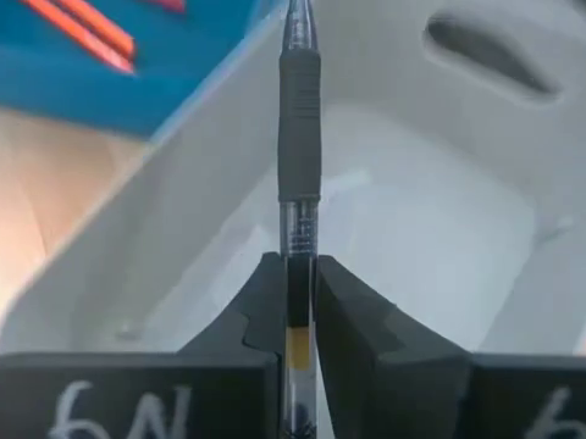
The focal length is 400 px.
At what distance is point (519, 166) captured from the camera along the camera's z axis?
194mm

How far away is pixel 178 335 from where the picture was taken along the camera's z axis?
6.88 inches

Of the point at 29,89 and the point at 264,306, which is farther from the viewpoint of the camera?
the point at 29,89

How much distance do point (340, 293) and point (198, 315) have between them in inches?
4.43

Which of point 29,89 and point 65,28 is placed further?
point 65,28

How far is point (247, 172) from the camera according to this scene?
18.4 cm

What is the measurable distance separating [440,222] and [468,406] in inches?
6.51

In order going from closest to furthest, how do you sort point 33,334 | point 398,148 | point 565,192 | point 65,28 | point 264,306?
1. point 264,306
2. point 33,334
3. point 565,192
4. point 398,148
5. point 65,28

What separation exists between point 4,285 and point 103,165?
7.8 centimetres

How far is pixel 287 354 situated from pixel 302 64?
6.7 centimetres

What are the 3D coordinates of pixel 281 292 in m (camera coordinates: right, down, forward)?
(-0.003, 0.015, 0.082)

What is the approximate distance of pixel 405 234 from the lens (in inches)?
7.65

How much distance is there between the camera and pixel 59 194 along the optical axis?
20.1 centimetres

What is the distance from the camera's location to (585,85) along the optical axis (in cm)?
15.2

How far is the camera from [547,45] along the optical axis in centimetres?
15.1

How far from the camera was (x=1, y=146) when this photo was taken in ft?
0.69

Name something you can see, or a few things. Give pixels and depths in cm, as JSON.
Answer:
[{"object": "white bin", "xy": [419, 232], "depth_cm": 19.5}, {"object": "dark rubber grip", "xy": [299, 134], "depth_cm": 9.2}]

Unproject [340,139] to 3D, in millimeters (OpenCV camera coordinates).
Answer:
(24, -42, 213)
